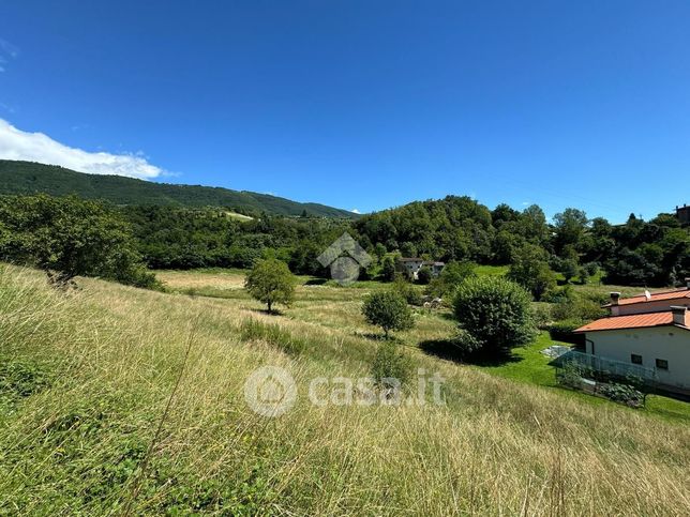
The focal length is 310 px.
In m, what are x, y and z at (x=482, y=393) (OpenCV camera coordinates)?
(4.93, 4.83, 11.21)

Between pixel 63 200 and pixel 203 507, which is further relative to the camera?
pixel 63 200

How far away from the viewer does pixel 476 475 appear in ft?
7.64

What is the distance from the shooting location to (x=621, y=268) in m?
61.5

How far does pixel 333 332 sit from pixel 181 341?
16183mm

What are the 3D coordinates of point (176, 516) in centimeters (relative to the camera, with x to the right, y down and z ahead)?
(-86, 132, 160)

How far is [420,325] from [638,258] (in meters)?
57.3

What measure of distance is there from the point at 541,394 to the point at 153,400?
572 inches

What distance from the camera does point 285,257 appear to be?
3014 inches

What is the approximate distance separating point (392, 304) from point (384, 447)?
74.8 ft

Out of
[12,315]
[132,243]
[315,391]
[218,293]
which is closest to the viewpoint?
[12,315]

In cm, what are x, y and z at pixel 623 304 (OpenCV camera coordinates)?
(2127, 353, 2395)

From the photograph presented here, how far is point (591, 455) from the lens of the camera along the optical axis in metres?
3.17

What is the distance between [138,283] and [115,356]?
3618cm

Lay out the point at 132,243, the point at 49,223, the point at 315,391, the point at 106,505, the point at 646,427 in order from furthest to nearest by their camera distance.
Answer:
the point at 132,243
the point at 49,223
the point at 646,427
the point at 315,391
the point at 106,505

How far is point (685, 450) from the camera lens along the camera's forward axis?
24.6 ft

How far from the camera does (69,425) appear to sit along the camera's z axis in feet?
6.59

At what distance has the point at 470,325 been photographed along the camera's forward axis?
75.2ft

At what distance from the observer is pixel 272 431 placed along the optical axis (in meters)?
2.54

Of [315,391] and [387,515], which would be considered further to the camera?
[315,391]

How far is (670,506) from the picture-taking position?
7.50 feet

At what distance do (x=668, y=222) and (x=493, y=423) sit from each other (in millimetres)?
99794
